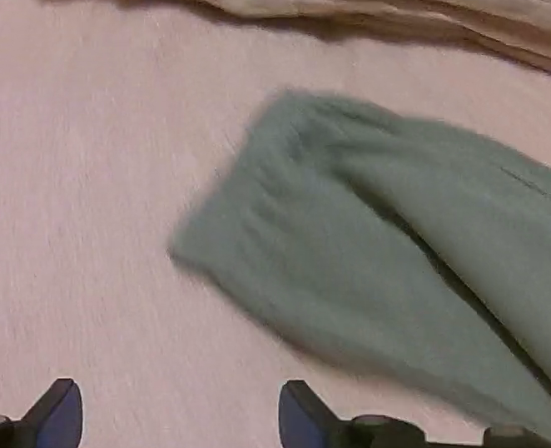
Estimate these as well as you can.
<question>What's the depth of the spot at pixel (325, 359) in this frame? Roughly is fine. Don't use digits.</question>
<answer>twenty-eight centimetres</answer>
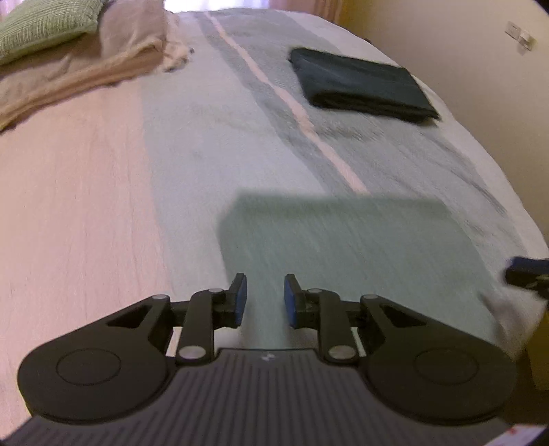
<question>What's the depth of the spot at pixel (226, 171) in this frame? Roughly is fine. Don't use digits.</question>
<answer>thirty-two centimetres</answer>
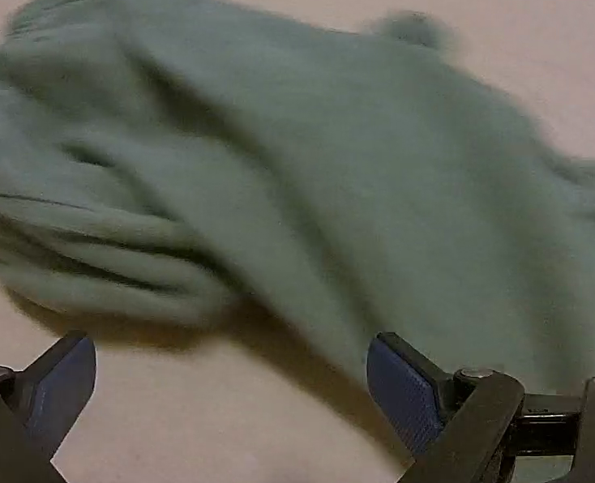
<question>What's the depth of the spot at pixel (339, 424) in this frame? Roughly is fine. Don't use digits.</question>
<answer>twenty-eight centimetres</answer>
